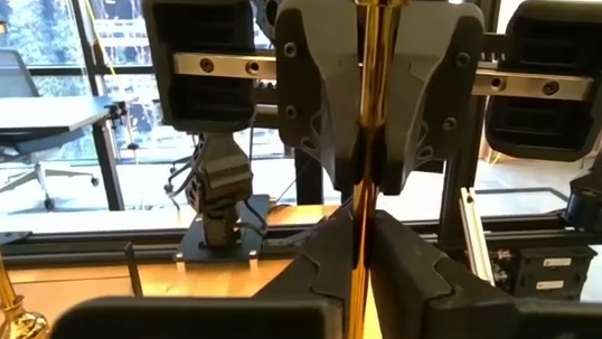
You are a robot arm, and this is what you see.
For the point at x=450, y=254 versus the point at x=429, y=276, closer to the camera is the point at x=429, y=276.
For the point at x=476, y=169 versus the point at x=24, y=101, closer to the camera is the point at x=476, y=169.
For the point at x=440, y=102 versus the point at x=435, y=280, closer to the camera is the point at x=435, y=280.
The distance from the camera to the point at x=169, y=48 is 0.157 meters.
The direct distance between the point at x=435, y=280 and the point at x=450, y=254 works out to 0.546 meters.
